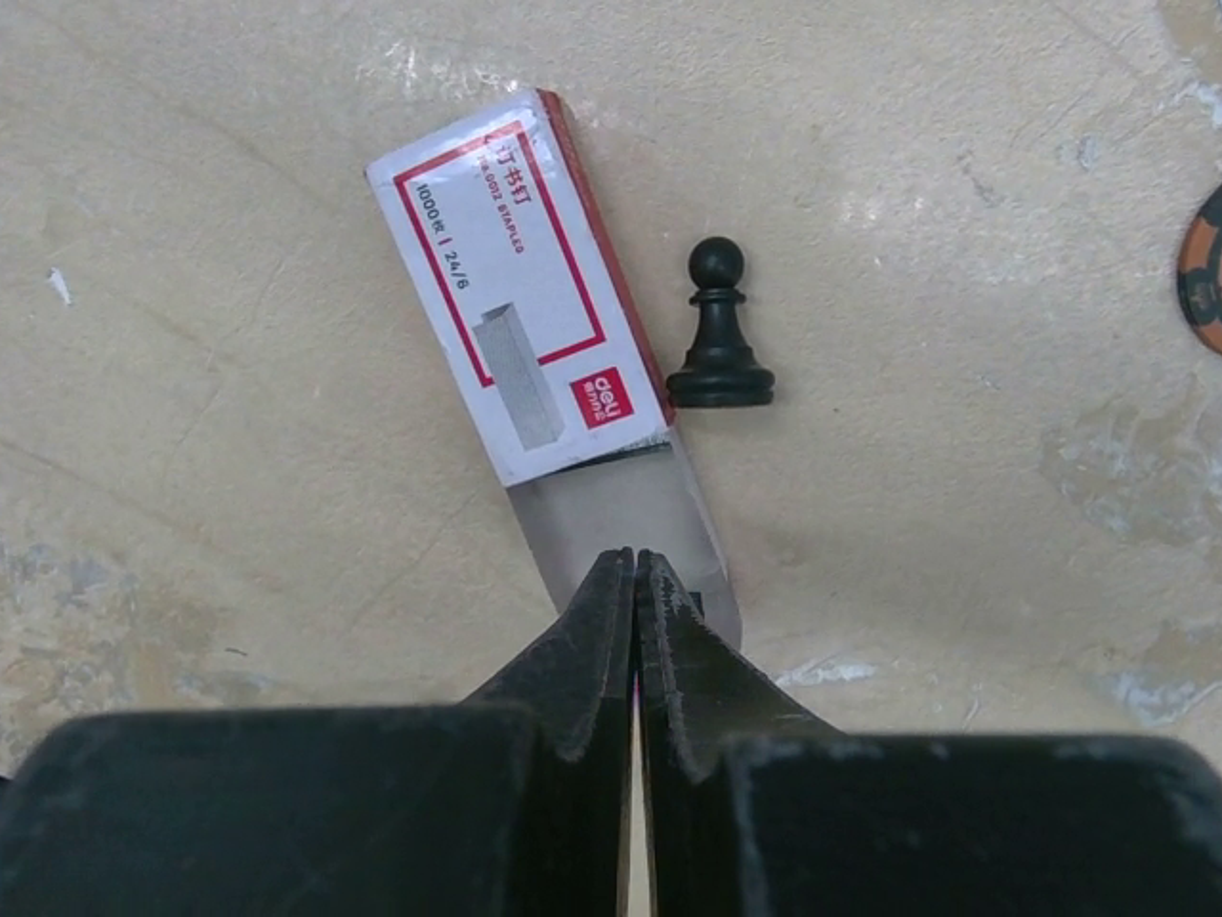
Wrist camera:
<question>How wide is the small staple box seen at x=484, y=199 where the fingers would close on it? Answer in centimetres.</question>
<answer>About 3.8cm across.</answer>
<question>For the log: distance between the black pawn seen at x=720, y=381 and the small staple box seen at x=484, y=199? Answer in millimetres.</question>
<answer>My estimate is 55mm.</answer>
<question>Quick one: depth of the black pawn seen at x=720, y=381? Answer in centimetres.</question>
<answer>Close to 15.4cm.</answer>
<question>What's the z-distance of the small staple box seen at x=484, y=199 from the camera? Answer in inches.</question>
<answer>It's about 6.0in away.</answer>
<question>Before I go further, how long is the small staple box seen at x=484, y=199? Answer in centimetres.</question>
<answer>6.6cm or so.</answer>
